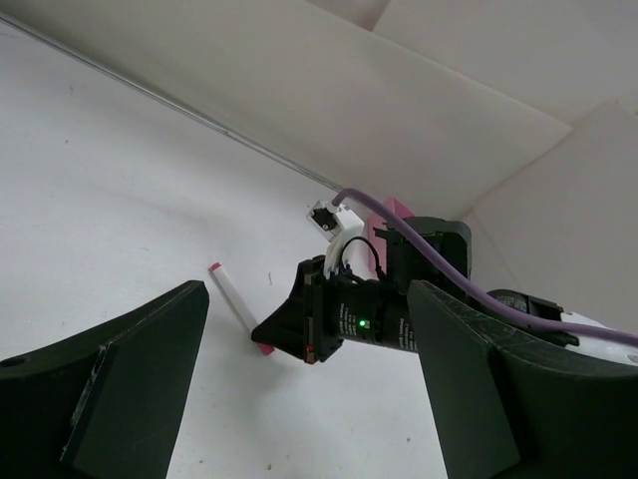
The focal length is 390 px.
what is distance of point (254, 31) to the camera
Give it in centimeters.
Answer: Somewhere near 56.0cm.
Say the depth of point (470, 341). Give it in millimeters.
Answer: I'd say 95mm.
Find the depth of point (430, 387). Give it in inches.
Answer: It's roughly 5.0in from the lens.
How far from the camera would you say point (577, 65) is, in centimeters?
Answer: Somewhere near 69.8cm.
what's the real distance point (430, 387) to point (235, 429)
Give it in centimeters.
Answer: Around 29.0cm, point to point.
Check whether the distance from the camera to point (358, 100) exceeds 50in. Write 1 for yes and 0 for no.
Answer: 0
